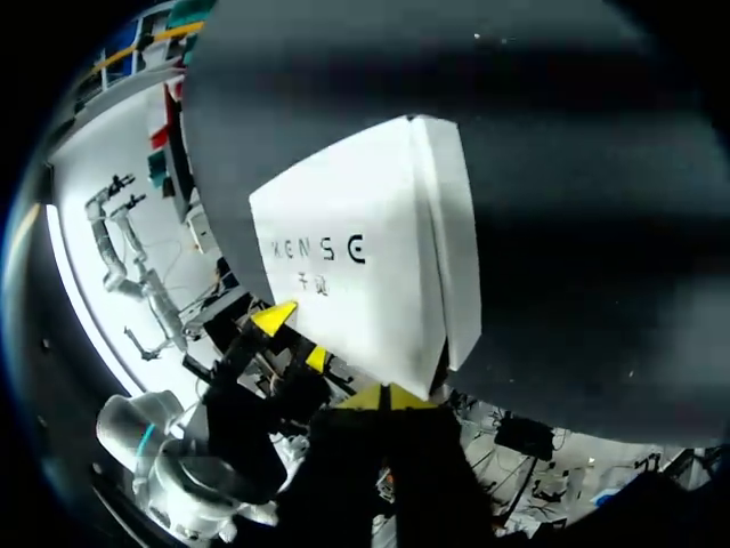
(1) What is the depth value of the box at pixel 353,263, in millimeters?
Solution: 131 mm
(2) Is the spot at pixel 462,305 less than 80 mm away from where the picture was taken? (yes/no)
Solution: No
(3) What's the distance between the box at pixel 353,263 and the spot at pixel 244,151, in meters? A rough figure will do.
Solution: 0.26 m
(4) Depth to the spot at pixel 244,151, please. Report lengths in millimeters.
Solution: 237 mm
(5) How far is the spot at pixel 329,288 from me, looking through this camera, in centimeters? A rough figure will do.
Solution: 16 cm
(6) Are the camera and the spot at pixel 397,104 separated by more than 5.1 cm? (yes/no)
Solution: Yes
